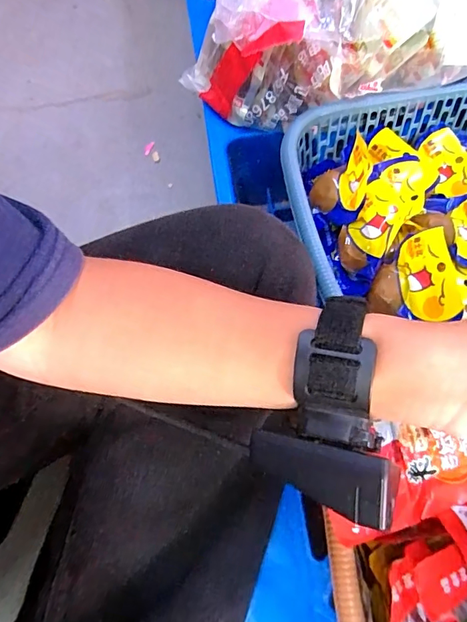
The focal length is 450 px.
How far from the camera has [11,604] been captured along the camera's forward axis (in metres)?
0.47

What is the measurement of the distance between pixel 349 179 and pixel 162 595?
33.7 cm

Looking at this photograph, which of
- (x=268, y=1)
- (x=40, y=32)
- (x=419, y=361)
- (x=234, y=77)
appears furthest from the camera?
(x=40, y=32)

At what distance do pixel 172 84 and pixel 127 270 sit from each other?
53.9cm

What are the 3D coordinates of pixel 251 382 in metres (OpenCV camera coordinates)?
(0.010, 0.033, 0.232)

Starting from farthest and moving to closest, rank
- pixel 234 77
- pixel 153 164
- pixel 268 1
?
1. pixel 153 164
2. pixel 234 77
3. pixel 268 1

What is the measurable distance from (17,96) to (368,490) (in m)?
0.80

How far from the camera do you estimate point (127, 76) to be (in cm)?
70.8

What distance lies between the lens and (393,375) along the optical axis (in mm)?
204

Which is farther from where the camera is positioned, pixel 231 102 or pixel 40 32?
pixel 40 32

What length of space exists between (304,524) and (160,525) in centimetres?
11.2

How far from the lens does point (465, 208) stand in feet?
1.35

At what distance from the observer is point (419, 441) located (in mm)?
271

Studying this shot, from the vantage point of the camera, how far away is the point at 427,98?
396mm

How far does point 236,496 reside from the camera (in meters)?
0.31

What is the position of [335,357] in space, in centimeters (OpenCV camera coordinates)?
(4.7, 1.9, 20.7)

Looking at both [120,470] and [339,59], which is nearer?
[120,470]

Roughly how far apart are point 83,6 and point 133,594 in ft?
3.06

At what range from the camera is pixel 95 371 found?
25.7 cm

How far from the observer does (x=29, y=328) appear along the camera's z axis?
0.24 m

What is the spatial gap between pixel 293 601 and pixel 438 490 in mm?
145

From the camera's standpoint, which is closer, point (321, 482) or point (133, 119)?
point (321, 482)

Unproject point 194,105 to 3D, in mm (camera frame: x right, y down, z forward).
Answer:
(-62, -330, 673)
